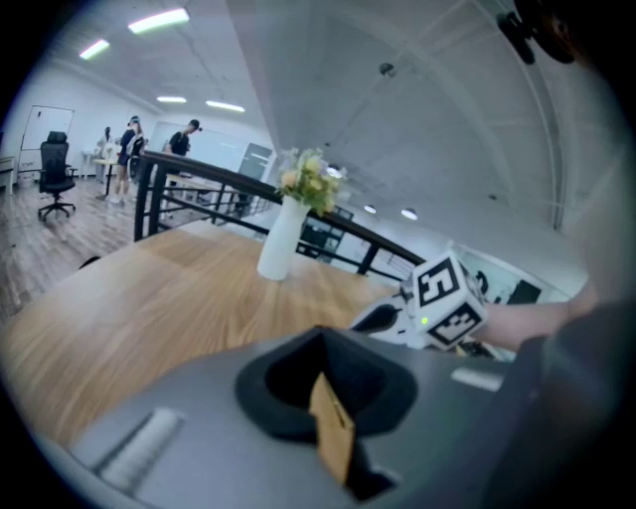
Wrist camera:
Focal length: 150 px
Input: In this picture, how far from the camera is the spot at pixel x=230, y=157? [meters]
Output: 3.73 m
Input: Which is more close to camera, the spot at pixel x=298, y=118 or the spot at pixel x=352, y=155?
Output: the spot at pixel x=298, y=118
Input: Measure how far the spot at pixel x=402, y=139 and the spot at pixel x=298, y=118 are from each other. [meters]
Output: 2.43 m
